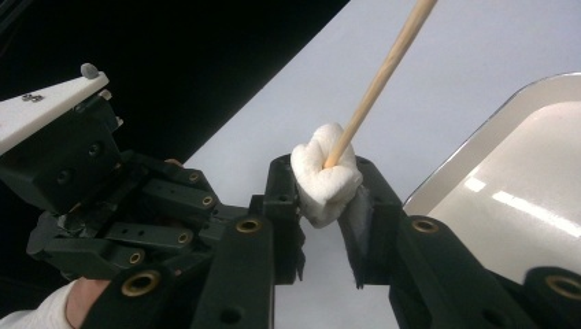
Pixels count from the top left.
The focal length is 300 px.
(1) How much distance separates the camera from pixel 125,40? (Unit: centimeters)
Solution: Around 78.8cm.
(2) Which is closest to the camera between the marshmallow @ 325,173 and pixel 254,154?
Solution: The marshmallow @ 325,173.
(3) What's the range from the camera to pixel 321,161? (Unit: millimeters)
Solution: Around 93mm.
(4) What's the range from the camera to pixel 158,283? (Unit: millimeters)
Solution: Around 57mm.
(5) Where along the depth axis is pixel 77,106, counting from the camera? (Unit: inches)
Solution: Around 5.4in.
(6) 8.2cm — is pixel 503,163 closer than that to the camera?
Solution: Nope.
